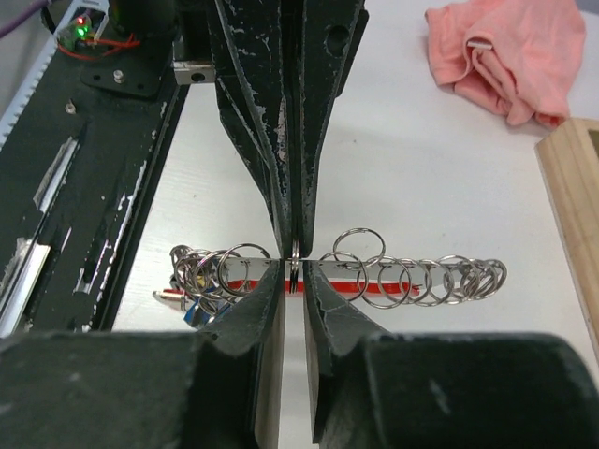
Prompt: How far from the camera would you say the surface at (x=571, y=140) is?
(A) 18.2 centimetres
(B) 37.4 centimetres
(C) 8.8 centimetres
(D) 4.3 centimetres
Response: B

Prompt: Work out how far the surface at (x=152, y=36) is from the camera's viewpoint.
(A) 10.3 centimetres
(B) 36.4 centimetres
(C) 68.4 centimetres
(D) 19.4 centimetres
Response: B

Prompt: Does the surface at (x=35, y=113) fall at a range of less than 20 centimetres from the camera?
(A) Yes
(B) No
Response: B

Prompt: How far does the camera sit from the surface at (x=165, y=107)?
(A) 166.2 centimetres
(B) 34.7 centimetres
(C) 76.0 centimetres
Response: B

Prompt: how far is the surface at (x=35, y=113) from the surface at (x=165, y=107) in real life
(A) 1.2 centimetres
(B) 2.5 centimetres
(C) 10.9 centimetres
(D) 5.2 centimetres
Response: C

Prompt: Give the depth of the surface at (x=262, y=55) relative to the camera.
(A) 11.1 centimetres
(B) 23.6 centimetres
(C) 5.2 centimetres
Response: A

